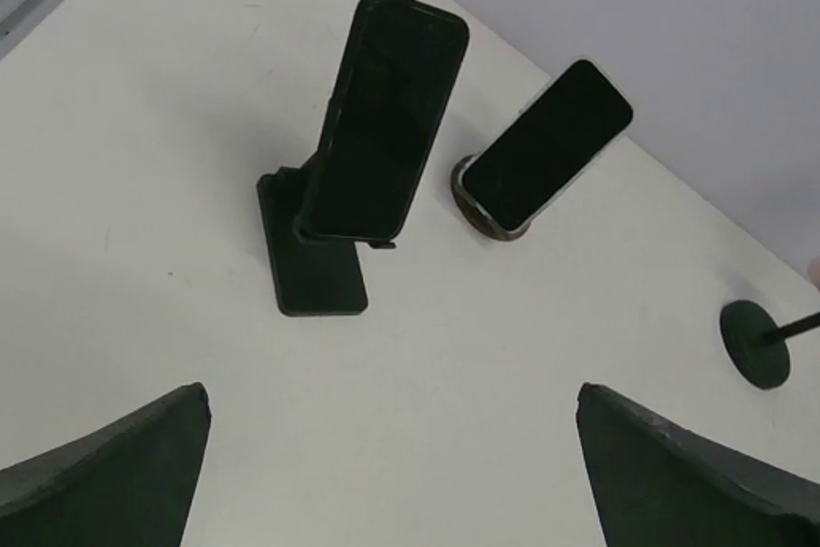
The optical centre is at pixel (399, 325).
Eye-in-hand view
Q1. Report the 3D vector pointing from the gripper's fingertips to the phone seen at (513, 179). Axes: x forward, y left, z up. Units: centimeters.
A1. (38.7, -10.0, 14.3)

